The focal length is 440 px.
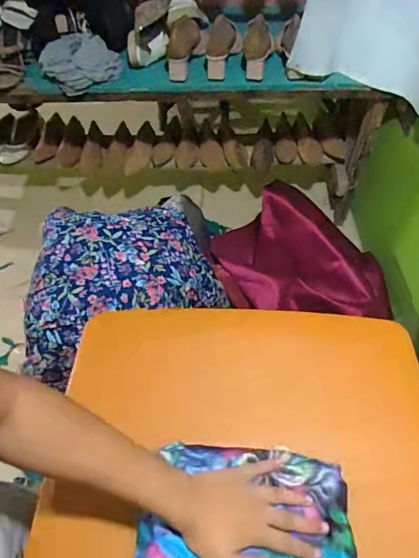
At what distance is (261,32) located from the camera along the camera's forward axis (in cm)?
107.5

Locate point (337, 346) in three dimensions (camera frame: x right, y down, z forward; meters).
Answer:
(0.200, 0.106, 0.688)

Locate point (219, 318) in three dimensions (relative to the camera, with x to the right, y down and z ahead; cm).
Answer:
(1.5, 6.0, 67.5)

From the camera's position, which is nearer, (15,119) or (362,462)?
(362,462)

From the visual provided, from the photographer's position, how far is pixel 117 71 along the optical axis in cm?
114.0

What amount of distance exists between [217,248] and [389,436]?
2.813ft

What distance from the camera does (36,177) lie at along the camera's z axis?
1.80m

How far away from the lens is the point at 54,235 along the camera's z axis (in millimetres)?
938

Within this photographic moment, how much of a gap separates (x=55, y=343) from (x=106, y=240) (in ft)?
0.73

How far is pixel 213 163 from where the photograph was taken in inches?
61.59

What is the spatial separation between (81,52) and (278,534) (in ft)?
3.76

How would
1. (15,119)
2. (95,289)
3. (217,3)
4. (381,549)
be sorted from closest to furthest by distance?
(381,549), (95,289), (217,3), (15,119)

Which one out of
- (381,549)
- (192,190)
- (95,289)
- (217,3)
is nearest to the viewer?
(381,549)

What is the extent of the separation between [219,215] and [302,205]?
0.47 m

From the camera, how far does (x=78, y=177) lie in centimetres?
175.5

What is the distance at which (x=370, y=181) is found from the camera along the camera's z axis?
1493mm

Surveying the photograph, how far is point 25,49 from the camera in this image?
119.5cm

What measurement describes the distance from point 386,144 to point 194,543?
125.3cm

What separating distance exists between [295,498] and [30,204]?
172.6 cm

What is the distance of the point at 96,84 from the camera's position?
1142 mm

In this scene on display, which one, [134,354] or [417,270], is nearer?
[134,354]

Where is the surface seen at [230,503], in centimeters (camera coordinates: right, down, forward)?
(2.1, 22.1, 44.4)

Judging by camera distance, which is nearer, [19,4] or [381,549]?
[381,549]
